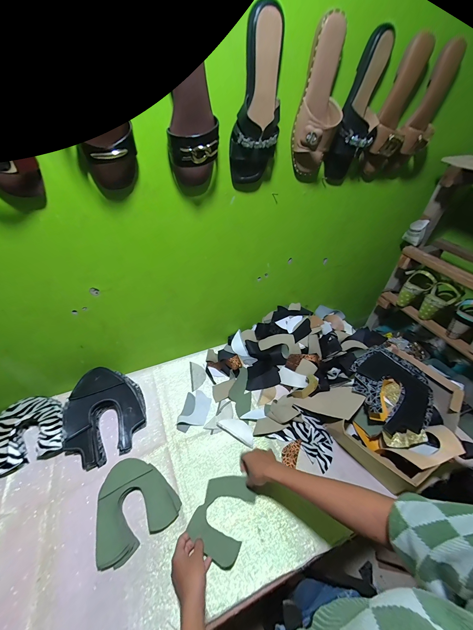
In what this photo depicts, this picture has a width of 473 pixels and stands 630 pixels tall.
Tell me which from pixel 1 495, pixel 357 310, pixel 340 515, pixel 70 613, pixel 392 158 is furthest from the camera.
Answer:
pixel 357 310

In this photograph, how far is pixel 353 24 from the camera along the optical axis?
436 mm

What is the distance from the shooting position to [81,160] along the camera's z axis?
41.8cm

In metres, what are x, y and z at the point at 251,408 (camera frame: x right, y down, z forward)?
(0.047, 0.289, 0.733)

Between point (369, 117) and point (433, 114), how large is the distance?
221 millimetres

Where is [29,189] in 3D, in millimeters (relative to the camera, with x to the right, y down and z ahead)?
(-349, -212, 398)

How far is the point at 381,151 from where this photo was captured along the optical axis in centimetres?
61.4

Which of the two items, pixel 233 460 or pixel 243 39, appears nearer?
pixel 243 39

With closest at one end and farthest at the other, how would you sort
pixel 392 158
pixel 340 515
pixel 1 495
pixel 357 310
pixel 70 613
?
pixel 340 515, pixel 70 613, pixel 1 495, pixel 392 158, pixel 357 310

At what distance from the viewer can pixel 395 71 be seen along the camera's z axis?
524 mm

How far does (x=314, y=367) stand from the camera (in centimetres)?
75.0

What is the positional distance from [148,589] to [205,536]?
0.131 meters

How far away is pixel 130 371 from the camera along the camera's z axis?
798 millimetres

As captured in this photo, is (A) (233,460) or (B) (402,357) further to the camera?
(B) (402,357)

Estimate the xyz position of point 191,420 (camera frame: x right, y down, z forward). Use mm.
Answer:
(-131, 305, 682)

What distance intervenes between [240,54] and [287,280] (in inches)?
24.47

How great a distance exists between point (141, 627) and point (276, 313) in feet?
2.626

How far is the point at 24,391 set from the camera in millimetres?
680

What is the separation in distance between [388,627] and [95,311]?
2.291 ft

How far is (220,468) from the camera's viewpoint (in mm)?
605

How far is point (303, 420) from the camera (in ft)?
2.262

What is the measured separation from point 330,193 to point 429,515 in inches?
27.55

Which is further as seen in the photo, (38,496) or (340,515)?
(38,496)
